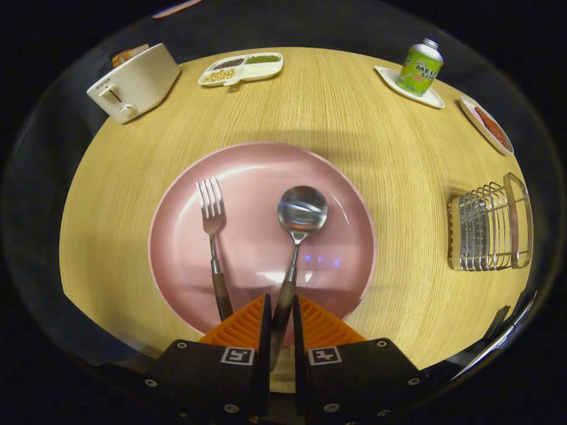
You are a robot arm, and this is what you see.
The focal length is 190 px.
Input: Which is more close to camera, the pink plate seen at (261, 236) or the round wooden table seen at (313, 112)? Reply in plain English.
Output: Comparing the pink plate seen at (261, 236) and the round wooden table seen at (313, 112), the smaller distance from the camera belongs to the pink plate.
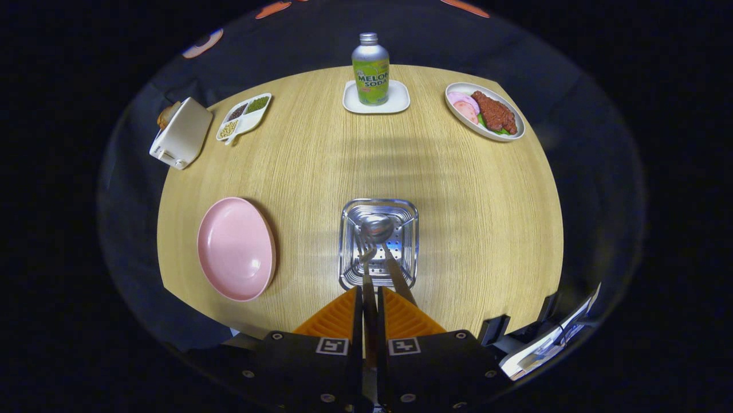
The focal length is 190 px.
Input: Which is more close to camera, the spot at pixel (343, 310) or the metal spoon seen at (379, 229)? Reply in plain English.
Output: Comparing the spot at pixel (343, 310) and the metal spoon seen at (379, 229), the smaller distance from the camera belongs to the spot at pixel (343, 310).
